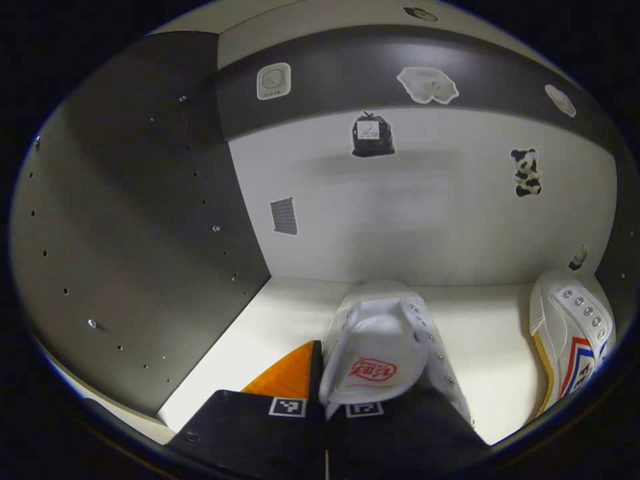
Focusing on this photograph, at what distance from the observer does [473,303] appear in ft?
0.553

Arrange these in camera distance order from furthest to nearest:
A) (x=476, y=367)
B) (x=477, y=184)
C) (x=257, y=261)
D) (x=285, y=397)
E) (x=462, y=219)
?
1. (x=257, y=261)
2. (x=462, y=219)
3. (x=477, y=184)
4. (x=476, y=367)
5. (x=285, y=397)

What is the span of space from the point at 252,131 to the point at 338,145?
9.1 centimetres

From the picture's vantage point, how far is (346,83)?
0.130 m

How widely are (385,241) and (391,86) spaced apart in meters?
0.164

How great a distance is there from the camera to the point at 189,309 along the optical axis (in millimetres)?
157

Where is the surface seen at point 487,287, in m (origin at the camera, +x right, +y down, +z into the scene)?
(0.187, 0.060, 0.179)

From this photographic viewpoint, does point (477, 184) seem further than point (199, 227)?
No

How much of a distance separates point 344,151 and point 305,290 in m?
0.179

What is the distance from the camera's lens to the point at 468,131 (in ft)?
0.387

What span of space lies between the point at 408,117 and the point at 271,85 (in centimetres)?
12.9

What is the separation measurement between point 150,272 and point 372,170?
0.205m

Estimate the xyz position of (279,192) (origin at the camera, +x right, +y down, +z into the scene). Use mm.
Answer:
(-42, -55, 210)

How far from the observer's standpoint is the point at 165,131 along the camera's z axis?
4.77 inches

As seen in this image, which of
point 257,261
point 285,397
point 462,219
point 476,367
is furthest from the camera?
point 257,261

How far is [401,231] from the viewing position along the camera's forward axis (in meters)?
0.190

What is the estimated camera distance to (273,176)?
202 mm

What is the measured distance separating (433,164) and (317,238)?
142 millimetres

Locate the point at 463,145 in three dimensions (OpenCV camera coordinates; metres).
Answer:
(0.115, -0.088, 0.127)

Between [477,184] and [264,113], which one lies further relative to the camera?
[264,113]

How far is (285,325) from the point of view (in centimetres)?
20.0

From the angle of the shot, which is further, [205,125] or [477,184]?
[205,125]

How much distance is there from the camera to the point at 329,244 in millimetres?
225
